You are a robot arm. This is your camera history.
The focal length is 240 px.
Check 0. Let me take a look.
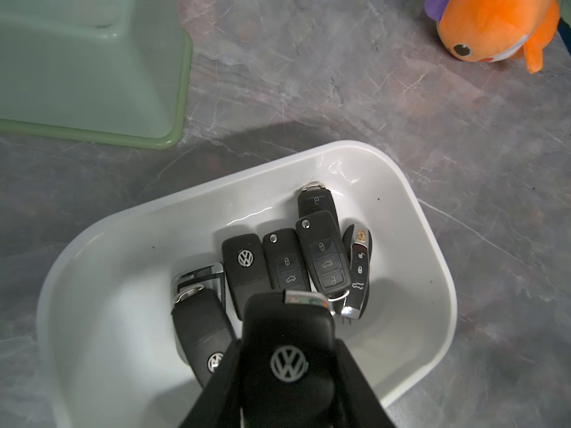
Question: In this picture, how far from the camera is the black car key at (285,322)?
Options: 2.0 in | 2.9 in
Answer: 2.9 in

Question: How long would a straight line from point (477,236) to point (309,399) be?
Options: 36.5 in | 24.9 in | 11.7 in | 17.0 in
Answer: 11.7 in

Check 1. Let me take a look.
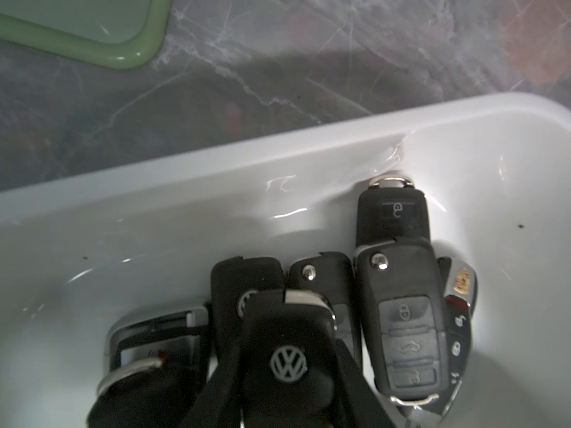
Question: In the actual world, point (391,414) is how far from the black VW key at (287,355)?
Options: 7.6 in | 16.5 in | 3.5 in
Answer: 3.5 in

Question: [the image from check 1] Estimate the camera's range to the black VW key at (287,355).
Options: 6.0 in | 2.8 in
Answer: 2.8 in

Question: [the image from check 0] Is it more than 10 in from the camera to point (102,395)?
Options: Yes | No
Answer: No

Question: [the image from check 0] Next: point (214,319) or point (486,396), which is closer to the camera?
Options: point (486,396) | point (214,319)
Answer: point (214,319)

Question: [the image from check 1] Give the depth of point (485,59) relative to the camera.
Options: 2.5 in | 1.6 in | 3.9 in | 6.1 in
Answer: 6.1 in

